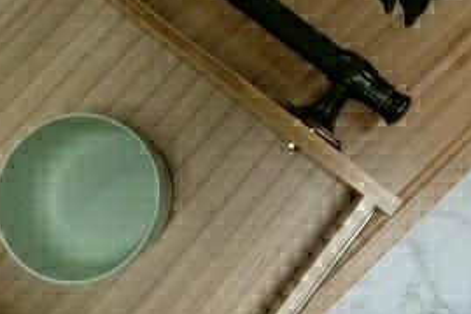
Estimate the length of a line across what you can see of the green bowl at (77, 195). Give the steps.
Actual size: about 11.3 cm
Opposite edges: (22, 141), (135, 254)
Size in pixels = sqrt((135 - 22)^2 + (254 - 141)^2) = 160 px
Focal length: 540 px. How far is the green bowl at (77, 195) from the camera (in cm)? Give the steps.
Distance from the camera = focal length * actual size / size in pixels = 540 * 11.3 / 160 = 38.1 cm
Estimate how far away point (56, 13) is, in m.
0.440
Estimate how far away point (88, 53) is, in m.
0.432
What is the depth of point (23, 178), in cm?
38.7
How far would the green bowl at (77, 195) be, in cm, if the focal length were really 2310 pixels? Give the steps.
Distance from the camera = focal length * actual size / size in pixels = 2310 * 11.3 / 160 = 163.1 cm
